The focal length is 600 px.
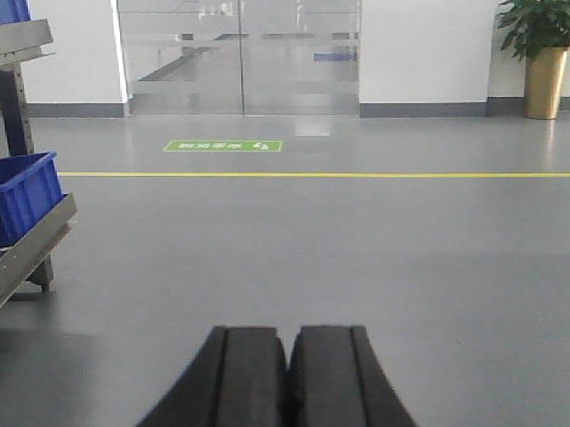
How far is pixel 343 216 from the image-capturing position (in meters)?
2.657

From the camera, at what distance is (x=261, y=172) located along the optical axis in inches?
128.38

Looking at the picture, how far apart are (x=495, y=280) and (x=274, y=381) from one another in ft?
6.999

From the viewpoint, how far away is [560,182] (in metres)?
3.070

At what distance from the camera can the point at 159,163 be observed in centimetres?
342.4

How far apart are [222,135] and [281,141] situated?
433mm

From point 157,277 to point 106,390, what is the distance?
602 millimetres

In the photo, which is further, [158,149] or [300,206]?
[158,149]

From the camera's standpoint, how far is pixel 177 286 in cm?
206.1

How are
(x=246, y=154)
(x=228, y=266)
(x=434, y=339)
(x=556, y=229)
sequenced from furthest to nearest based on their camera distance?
(x=246, y=154)
(x=556, y=229)
(x=228, y=266)
(x=434, y=339)

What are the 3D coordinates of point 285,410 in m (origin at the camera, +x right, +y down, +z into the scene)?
(0.000, 0.033, 0.101)

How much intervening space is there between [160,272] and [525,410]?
126.3 centimetres

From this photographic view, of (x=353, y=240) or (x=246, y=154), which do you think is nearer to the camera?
(x=353, y=240)

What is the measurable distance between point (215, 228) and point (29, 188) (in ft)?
3.090

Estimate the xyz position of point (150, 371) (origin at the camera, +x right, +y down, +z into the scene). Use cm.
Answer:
(-36.2, 42.8, 163.6)

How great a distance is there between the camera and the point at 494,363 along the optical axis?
167.2 centimetres

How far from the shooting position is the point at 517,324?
1.849 meters

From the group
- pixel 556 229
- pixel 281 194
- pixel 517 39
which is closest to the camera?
pixel 556 229

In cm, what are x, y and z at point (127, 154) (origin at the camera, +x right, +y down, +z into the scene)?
(-94.7, -35.5, 359.5)

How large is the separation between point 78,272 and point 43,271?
0.533ft

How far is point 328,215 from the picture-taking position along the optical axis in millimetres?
2674

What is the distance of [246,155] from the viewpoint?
357.2 centimetres

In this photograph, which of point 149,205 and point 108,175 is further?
point 108,175
